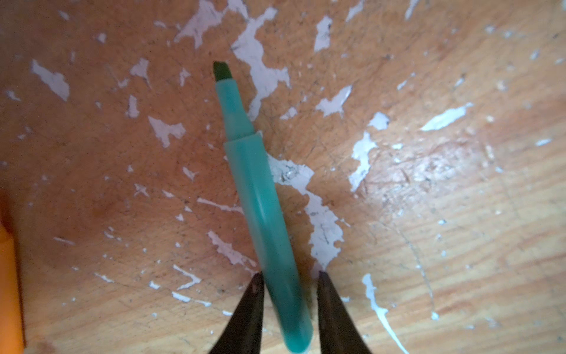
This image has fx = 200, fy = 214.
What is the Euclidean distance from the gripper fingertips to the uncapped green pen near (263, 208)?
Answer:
around 0.041 meters
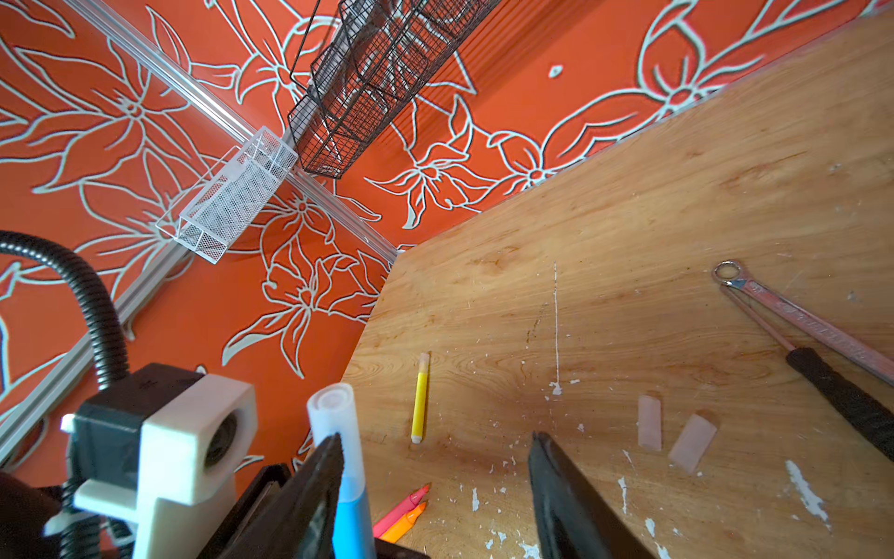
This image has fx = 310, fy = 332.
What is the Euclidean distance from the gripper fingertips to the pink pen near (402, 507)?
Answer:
around 0.368 meters
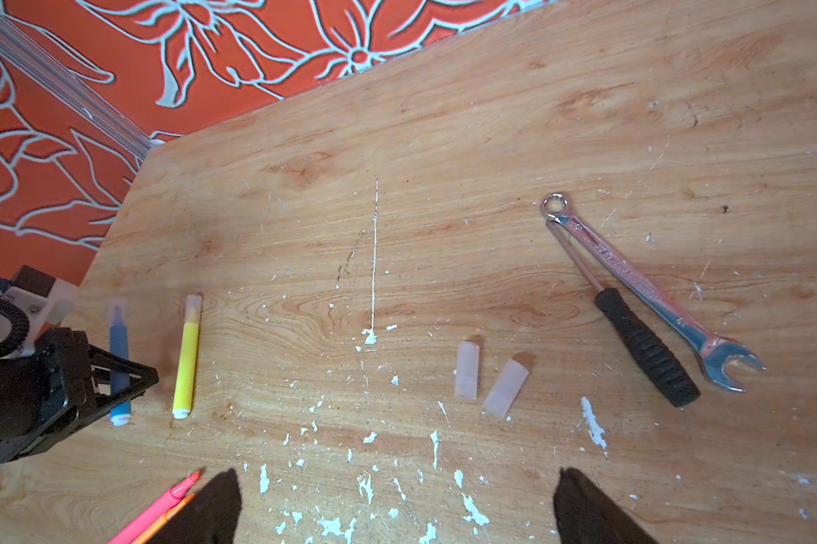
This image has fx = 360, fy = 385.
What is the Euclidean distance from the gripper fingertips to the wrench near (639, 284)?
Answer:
around 0.221 meters
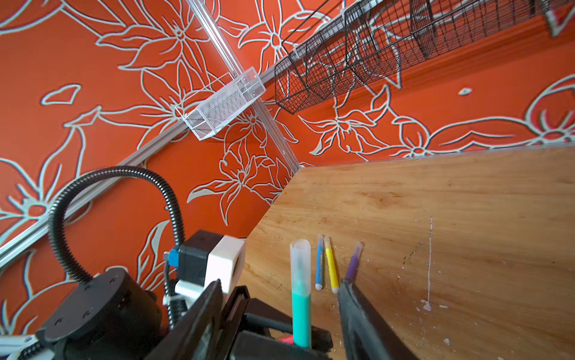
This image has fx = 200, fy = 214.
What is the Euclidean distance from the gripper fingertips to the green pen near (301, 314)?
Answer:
around 0.079 meters
